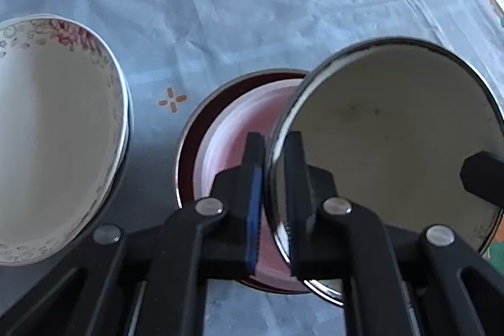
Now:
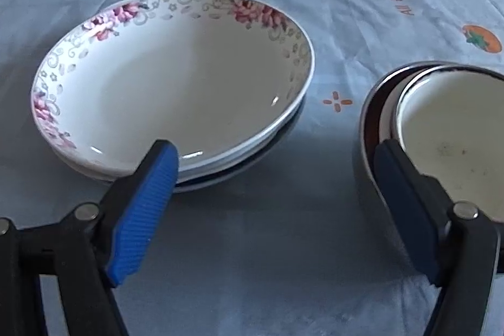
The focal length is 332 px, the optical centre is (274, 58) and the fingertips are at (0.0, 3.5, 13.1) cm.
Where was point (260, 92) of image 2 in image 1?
[94, 128]
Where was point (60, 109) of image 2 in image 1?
out of view
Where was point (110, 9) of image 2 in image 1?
out of view
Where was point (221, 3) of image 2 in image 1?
[43, 28]
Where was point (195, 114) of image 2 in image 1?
[53, 159]
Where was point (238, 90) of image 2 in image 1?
[78, 121]
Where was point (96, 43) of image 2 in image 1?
out of view
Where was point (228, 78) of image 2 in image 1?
[68, 109]
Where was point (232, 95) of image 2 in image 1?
[75, 127]
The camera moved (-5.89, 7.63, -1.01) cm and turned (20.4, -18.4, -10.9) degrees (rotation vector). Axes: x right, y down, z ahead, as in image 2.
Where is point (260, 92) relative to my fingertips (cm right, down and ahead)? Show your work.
Same point in image 1: (94, 128)
Lens distortion: large, but it has little effect on this depth
With the camera's turn undone = (94, 128) rotated by (-20.4, 18.4, 10.9) degrees = (181, 222)
Shift in y = 222 − 92 = 130 px
Pixels from centre = 222 − 58 = 164 px
Depth = (focal length × move down − pixels from centre × move ahead) / shift = (332 × 7.63 − 164 × (-1.01)) / 130 = (2533.16 − (-165.64)) / 130 = 2698.8 / 130 = 20.8 cm
Right of the camera = (x − centre x) × depth / focal length = (260 − 274) × 20.8 / 332 = -0.9 cm
Down from the camera = (y − centre y) × depth / focal length = (92 − 58) × 20.8 / 332 = 2.1 cm
From the fingertips = (right, down, depth) − fingertips = (-0.9, 2.1, 20.8) − (0.0, 3.5, 13.1) = (-0.9, -1.4, 7.7) cm
If I closed now, would that point be between the fingertips? no
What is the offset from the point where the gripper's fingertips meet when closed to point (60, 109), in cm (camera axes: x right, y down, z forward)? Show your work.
Same point in image 1: out of view, so can't triangulate
Depth by eye ≈ 16.8 cm
Right of the camera ≈ -12.8 cm
Down from the camera ≈ 3.0 cm
From the fingertips = (right, down, depth) − fingertips = (-12.8, 3.0, 16.8) − (0.0, 3.5, 13.1) = (-12.8, -0.5, 3.7) cm
If I closed now, would that point be between the fingertips? no
